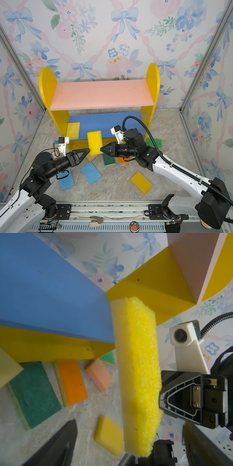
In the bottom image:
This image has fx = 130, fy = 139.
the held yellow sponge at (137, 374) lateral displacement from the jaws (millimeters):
8 to the right
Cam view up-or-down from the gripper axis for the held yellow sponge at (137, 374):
up
